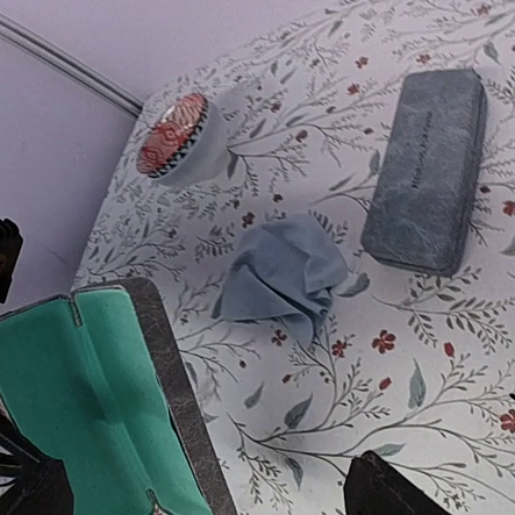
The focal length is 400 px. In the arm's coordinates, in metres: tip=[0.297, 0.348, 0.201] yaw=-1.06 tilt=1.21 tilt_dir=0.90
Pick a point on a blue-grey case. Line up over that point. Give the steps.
Blue-grey case: pixel (416, 226)
Spot straight below the gripper: (421, 474)
Offset right in the image ~ 0.049 m
Offset up in the image ~ 0.142 m
Image right, in the arm's axes = (cos(yaw), sin(yaw)) = (cos(-1.06), sin(-1.06)) = (0.489, -0.872)
Image up, in the arm's axes = (-sin(yaw), cos(yaw)) = (0.872, 0.489)
Move = offset right * image right + offset up * image up = 0.049 * (0.489, -0.872) + 0.142 * (0.872, 0.489) = (0.148, 0.027) m
Target = tip + move = (0.297, 0.348) + (0.148, 0.027) = (0.445, 0.375) m
Length of the move = sqrt(0.148**2 + 0.027**2) = 0.150 m
Lined up before the move (within 0.02 m)? 0.150 >= 0.02, so no
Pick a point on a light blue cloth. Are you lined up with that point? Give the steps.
Light blue cloth: pixel (287, 266)
Spot straight below the gripper: (421, 474)
Offset right in the image ~ -0.067 m
Offset up in the image ~ 0.185 m
Image right, in the arm's axes = (cos(yaw), sin(yaw)) = (cos(-1.06), sin(-1.06)) = (0.489, -0.872)
Image up, in the arm's axes = (-sin(yaw), cos(yaw)) = (0.872, 0.489)
Move = offset right * image right + offset up * image up = -0.067 * (0.489, -0.872) + 0.185 * (0.872, 0.489) = (0.129, 0.149) m
Target = tip + move = (0.297, 0.348) + (0.129, 0.149) = (0.426, 0.497) m
Length of the move = sqrt(0.129**2 + 0.149**2) = 0.197 m
Lined up (within 0.02 m)? 0.197 >= 0.02, so no
